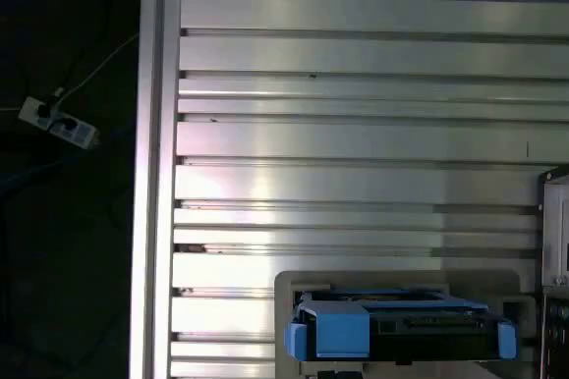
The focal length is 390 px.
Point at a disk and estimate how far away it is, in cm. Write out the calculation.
Position in the image: (398, 329)
Opposite edges: (288, 324), (517, 327)
Size in pixels = sqrt((517 - 288)^2 + (327 - 324)^2) = 229 px
Actual size ≈ 11.1 cm
Distance = focal length * actual size / size in pixels = 390 * 11.1 / 229 = 18.9 cm
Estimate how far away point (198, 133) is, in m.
0.357
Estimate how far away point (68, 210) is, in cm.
116.3
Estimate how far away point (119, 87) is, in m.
1.188
